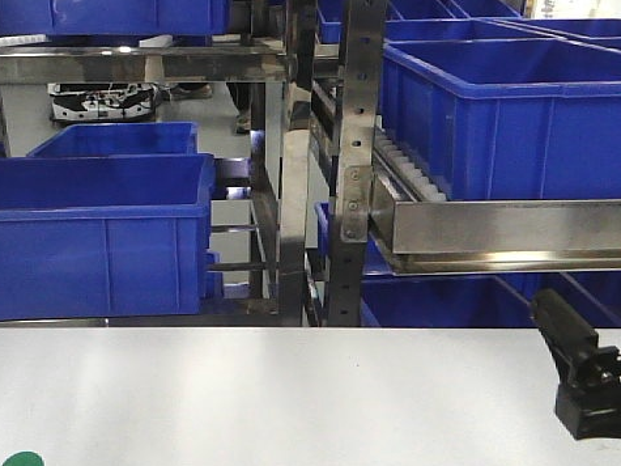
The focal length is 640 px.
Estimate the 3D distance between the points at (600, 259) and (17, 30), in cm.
104.7
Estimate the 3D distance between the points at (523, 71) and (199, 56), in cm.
71.6
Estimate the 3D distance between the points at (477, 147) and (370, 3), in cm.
22.8
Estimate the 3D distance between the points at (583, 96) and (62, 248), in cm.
71.7
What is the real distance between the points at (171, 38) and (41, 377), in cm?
65.0
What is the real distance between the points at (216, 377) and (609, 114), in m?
0.58
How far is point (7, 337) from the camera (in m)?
0.85
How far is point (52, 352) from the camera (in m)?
0.82
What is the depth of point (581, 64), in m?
1.11
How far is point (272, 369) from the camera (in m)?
0.79
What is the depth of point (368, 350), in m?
0.82
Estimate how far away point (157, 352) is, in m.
0.82
